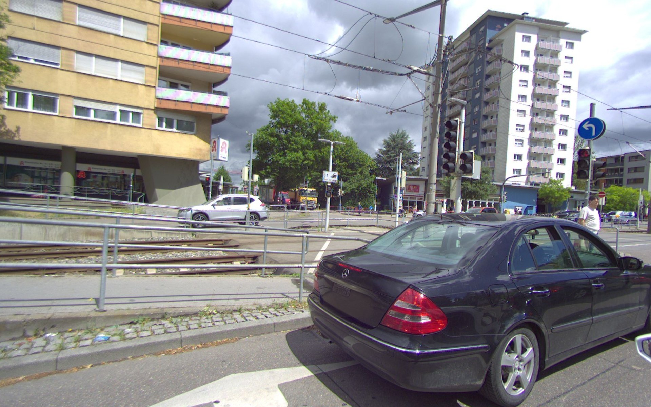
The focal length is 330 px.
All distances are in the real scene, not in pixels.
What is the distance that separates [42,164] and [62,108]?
514cm

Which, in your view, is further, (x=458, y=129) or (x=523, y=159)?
(x=523, y=159)

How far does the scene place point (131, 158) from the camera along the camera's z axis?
2611 centimetres

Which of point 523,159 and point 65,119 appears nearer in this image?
point 65,119

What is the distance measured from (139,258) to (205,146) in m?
18.3

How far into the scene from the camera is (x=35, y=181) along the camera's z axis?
67.5 feet

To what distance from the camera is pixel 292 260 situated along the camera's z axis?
791 centimetres

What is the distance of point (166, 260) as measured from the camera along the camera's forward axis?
26.2 feet

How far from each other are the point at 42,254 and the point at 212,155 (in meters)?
16.3

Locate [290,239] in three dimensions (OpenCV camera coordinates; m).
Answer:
(-1.33, 1.14, 11.70)

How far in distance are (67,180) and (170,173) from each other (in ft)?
20.1

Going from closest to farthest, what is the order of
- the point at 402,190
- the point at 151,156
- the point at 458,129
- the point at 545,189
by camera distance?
the point at 458,129, the point at 151,156, the point at 545,189, the point at 402,190

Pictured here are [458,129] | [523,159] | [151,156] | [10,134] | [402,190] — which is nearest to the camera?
[458,129]

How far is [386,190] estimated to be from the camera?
212 ft

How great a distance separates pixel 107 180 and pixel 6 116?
7.06 m

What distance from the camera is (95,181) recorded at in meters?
25.1

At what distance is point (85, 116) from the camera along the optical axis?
835 inches

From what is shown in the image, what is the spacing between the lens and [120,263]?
294 inches

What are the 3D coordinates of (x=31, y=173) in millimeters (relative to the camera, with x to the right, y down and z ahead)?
(-20612, -2153, 23229)

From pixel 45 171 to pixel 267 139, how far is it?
16351mm

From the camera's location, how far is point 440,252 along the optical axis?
14.3 ft

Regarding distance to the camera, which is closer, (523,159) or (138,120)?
(138,120)

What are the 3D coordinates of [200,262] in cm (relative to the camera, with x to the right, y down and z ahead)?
(-316, 134, 830)
